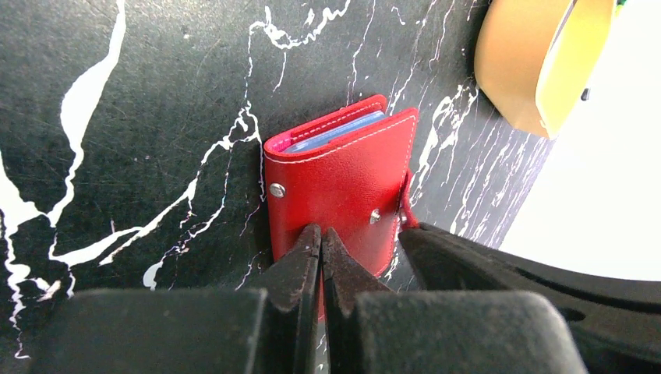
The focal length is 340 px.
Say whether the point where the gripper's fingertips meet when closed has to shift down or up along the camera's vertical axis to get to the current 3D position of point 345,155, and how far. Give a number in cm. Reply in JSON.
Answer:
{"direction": "up", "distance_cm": 3.1}

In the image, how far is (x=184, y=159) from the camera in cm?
10.3

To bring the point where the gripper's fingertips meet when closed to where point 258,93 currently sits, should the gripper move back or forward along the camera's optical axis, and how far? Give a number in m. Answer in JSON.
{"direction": "back", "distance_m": 0.037}

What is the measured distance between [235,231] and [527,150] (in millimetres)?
470

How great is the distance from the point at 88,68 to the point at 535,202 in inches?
29.66

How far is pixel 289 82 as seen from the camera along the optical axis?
12.0cm

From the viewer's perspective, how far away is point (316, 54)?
0.403 feet

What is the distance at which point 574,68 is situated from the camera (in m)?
0.31

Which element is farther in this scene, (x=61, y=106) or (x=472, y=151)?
(x=472, y=151)

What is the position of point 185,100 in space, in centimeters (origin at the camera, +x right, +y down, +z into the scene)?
(-4.0, -2.5, 9.6)

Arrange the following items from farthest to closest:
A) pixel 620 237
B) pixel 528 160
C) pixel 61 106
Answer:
pixel 620 237 > pixel 528 160 > pixel 61 106

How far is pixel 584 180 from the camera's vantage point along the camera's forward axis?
2.003 ft

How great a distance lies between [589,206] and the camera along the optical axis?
606mm

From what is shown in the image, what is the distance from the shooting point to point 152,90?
88 mm

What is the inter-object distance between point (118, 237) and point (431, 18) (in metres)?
0.16

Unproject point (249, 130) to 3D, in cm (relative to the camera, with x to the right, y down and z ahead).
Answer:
(-2.6, -2.1, 11.6)

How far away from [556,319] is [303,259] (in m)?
0.07

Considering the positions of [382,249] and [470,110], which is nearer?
[382,249]

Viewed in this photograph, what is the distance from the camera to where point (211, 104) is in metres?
0.10

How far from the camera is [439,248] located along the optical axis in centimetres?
16.1

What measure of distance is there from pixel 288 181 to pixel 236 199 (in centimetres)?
2.1

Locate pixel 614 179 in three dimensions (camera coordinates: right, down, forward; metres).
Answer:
(0.510, -0.019, 0.584)

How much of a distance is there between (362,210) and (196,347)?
0.13 meters

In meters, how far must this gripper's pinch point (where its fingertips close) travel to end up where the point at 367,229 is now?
0.03

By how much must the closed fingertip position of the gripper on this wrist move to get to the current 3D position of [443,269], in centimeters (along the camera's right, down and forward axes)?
(5.9, 2.0, 1.1)

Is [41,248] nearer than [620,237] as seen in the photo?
Yes

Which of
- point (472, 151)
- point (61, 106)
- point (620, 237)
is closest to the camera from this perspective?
point (61, 106)
